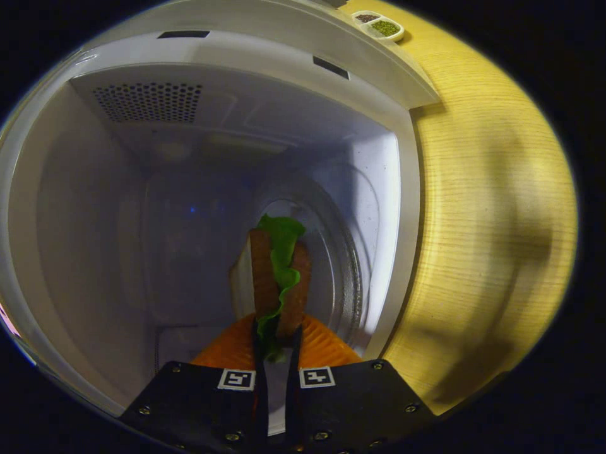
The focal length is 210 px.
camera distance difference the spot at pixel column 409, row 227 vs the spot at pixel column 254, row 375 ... 0.06 m
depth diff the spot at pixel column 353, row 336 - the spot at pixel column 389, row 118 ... 0.03 m
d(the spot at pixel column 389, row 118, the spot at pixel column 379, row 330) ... 0.16 m
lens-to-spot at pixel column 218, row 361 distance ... 0.07 m
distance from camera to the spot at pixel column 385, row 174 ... 0.12 m
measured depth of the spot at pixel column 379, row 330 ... 0.12 m
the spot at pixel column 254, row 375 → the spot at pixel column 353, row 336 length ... 0.10 m
